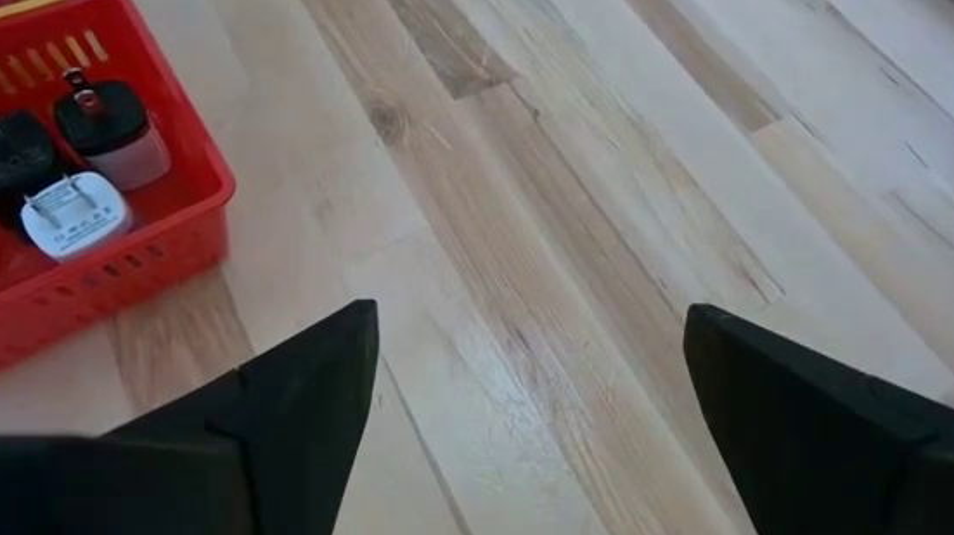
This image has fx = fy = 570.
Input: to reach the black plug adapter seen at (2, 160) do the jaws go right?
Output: No
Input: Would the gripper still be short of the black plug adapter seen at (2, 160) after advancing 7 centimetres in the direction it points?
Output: Yes
